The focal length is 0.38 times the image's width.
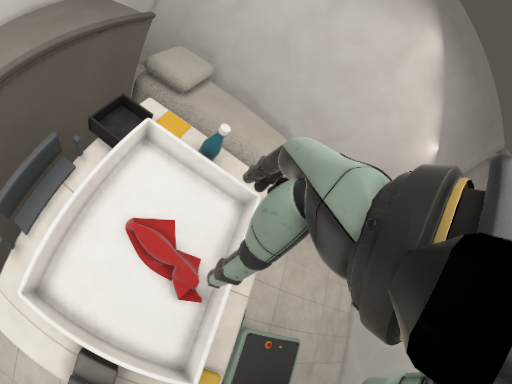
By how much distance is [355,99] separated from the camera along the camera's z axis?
1.362 m

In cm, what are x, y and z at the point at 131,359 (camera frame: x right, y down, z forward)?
(-22.0, 29.6, 20.6)

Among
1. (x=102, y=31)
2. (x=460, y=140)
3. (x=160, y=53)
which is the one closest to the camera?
(x=102, y=31)

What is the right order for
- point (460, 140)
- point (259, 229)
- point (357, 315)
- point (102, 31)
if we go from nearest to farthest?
point (259, 229), point (102, 31), point (460, 140), point (357, 315)

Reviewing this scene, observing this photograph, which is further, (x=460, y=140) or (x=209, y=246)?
(x=460, y=140)

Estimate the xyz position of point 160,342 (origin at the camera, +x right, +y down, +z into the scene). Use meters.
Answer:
(-0.191, 0.301, 0.279)

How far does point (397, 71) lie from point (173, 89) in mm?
1694

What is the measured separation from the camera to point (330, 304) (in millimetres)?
1673

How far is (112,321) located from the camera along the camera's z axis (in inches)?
9.64

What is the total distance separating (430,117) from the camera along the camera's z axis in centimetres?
117.6

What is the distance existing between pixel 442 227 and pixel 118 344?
1.509 feet

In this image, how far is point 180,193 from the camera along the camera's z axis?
1.497ft

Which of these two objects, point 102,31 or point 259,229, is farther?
point 102,31

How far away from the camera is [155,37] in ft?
4.216

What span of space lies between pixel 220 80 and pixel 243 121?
541mm

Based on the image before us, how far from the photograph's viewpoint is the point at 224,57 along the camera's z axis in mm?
1381

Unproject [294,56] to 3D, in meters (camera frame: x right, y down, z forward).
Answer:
(0.298, -1.049, 1.253)

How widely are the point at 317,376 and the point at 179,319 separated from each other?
6.046 ft

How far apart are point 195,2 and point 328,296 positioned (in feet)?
9.683

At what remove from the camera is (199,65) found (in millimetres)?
1208

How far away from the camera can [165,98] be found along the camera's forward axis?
114.5cm

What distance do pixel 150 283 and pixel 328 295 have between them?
1.884 metres
